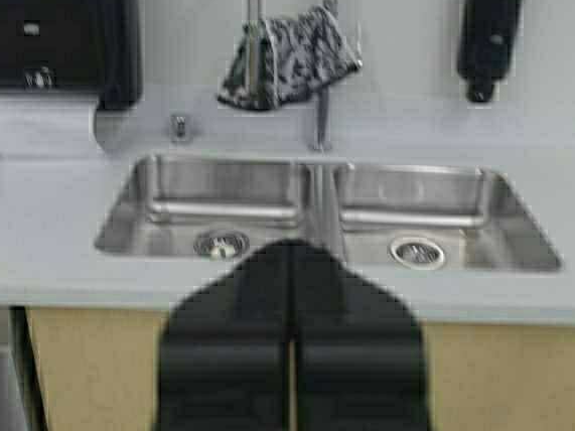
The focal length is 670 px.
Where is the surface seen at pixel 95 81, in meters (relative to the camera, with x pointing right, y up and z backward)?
(-0.334, 0.234, -1.175)

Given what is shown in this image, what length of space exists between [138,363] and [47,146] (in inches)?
18.11

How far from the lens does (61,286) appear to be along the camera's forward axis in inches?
35.54

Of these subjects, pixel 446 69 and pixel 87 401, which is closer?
pixel 87 401

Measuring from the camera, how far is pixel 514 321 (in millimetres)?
916

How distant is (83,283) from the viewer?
2.979ft

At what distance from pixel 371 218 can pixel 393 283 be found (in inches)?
16.20

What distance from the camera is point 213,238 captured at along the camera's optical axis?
1300 millimetres

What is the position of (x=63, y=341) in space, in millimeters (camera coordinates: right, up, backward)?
(-327, -185, -978)

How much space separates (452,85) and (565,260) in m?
0.47

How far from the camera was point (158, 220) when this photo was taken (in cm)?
132.1

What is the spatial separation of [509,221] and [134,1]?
2.562 feet

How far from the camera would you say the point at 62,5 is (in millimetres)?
1114

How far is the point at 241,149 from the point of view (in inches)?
52.42

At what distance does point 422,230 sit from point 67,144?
69.3cm

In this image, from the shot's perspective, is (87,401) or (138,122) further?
(138,122)

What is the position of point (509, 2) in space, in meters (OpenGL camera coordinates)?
(0.388, 0.374, -1.175)

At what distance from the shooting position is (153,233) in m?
1.28

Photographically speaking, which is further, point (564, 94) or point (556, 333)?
point (564, 94)

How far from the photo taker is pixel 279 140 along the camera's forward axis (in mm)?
1370

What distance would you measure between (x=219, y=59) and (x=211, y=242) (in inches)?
14.23
